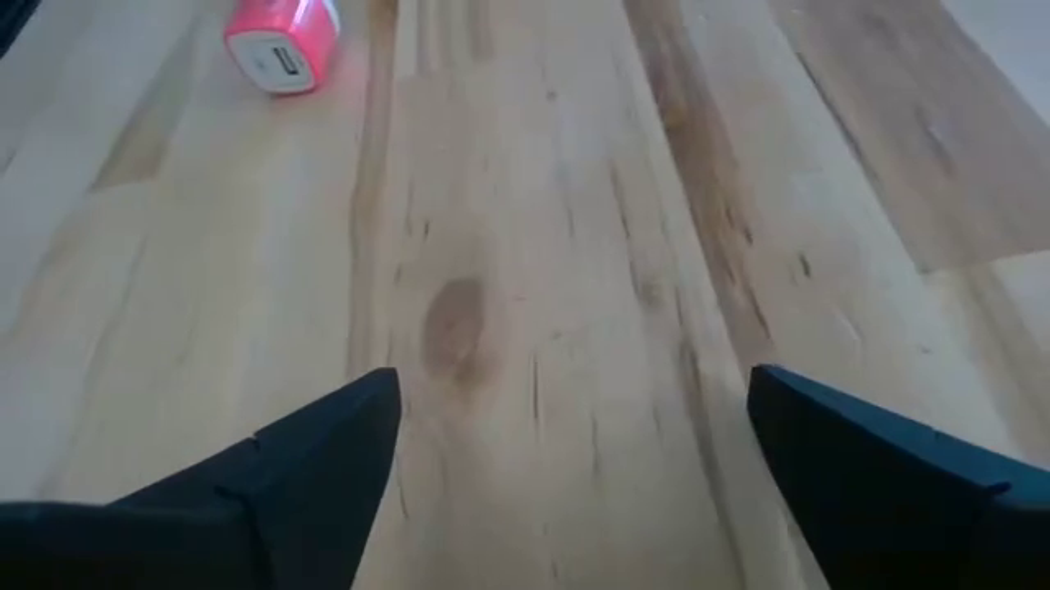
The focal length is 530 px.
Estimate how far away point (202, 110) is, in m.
0.21
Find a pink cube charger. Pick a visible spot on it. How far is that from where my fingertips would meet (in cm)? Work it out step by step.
Where the fingertips would meet: pixel (587, 384), depth ~ 10.9 cm
Pink cube charger: pixel (283, 31), depth ~ 18.2 cm
Ahead = object depth - fingertip depth = 18.2 - 10.9 = 7.3 cm
Right of the fingertips ~ -9.8 cm
Down from the fingertips ~ -10.9 cm
Total distance = sqrt(ahead**2 + right**2 + down**2) = sqrt(7.3**2 + (-9.8)**2 + (-10.9)**2) = 16.4 cm
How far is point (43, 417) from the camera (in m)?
0.15
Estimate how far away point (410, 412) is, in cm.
12.9
